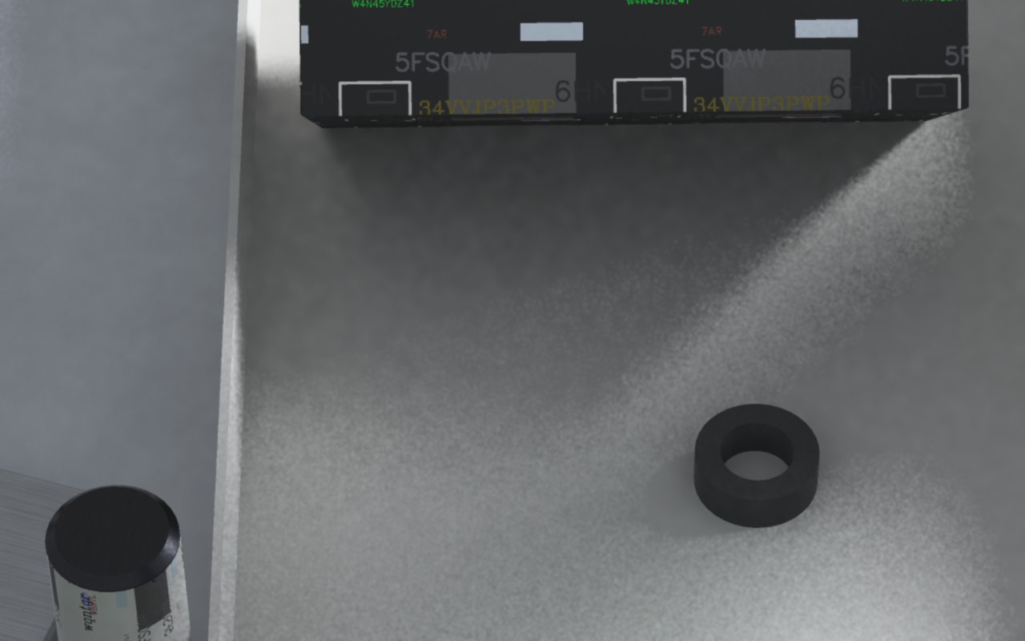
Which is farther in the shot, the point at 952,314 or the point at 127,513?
the point at 952,314

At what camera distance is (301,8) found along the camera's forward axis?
1.856m

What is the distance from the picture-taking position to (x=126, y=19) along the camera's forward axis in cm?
209.6

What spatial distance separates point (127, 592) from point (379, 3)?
0.976ft

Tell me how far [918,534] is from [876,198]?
0.197 meters

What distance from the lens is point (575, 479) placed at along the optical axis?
190.3 cm

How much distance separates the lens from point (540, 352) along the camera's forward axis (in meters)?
1.951

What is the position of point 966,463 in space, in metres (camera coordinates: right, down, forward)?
(0.198, 0.062, 1.907)

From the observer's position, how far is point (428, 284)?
197.8 centimetres

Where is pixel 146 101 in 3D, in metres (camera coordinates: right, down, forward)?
(-0.172, -0.103, 2.060)

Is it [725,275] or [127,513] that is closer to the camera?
[127,513]

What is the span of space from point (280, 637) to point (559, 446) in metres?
0.157

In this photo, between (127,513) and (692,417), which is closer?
(127,513)

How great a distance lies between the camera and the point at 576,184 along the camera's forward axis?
6.621ft

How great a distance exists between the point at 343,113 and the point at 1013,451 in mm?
329

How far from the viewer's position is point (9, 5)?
2.103 metres

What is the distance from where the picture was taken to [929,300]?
1969mm

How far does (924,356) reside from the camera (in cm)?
194.7

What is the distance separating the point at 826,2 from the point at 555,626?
28.8 cm

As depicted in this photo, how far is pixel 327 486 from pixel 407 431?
46 mm

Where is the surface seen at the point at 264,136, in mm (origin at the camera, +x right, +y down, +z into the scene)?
(-115, -86, 2040)
